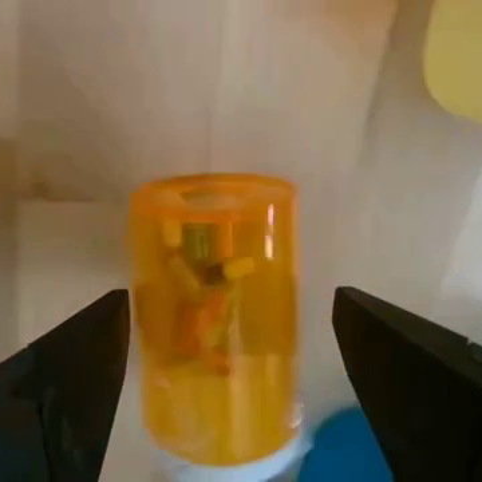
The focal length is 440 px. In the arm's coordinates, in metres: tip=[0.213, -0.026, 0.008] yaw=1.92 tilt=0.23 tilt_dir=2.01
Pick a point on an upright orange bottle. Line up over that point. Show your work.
Upright orange bottle: at (217, 315)
Where the gripper would land: (233, 315)
Error right in the picture ≈ -0.004 m
Error up in the picture ≈ 0.003 m
Picture right, in the arm's axes = (cos(yaw), sin(yaw)) = (cos(1.92), sin(1.92)) = (-0.342, 0.940)
Picture up, in the arm's axes = (-sin(yaw), cos(yaw)) = (-0.940, -0.342)
Move = error right × picture right + error up × picture up = -0.004 × (-0.342, 0.940) + 0.003 × (-0.940, -0.342) = (-0.001, -0.005) m
New position = tip + move = (0.213, -0.026) + (-0.001, -0.005) = (0.212, -0.031) m
Distance to move = √((-0.001)² + (-0.005)²) = 0.005 m
Lined up already (within 0.02 m)? 0.005 < 0.02, so yes
